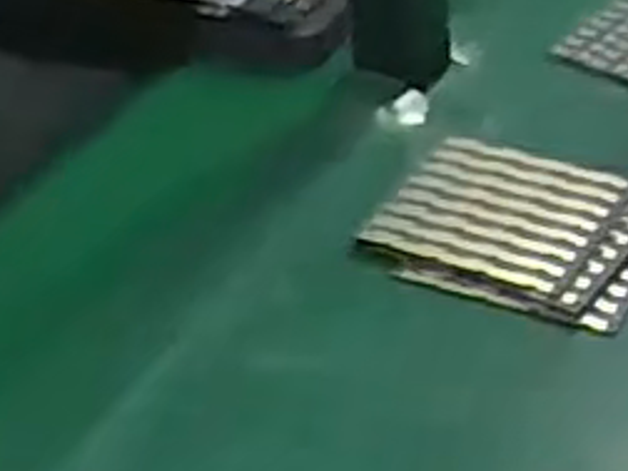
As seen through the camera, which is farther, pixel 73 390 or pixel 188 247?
pixel 188 247

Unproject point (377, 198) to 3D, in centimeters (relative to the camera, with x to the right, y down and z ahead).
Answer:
(3.1, -1.8, 70.1)

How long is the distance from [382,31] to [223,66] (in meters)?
0.10

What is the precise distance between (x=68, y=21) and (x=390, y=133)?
0.790ft

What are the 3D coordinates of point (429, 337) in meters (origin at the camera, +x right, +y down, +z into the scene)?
(0.051, 0.045, 0.626)

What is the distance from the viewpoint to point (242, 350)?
62.6 centimetres

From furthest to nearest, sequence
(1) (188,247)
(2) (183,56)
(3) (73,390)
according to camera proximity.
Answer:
(2) (183,56), (1) (188,247), (3) (73,390)

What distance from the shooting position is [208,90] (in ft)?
2.60

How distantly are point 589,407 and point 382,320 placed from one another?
0.333ft

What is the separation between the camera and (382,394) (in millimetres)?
599

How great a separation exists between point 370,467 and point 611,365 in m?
0.12

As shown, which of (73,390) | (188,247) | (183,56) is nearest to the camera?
(73,390)

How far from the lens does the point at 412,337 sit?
62.6cm

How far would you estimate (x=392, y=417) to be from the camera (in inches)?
23.20

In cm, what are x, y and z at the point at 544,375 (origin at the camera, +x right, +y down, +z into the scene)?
(9.7, 5.9, 60.4)

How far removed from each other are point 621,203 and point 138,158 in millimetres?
245

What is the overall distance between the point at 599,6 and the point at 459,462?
364 millimetres

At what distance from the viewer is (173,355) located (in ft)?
2.06

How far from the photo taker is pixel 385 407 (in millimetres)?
594

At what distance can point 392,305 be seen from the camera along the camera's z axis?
643 millimetres

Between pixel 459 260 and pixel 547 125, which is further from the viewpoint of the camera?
pixel 547 125

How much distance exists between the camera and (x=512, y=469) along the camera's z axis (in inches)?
22.01
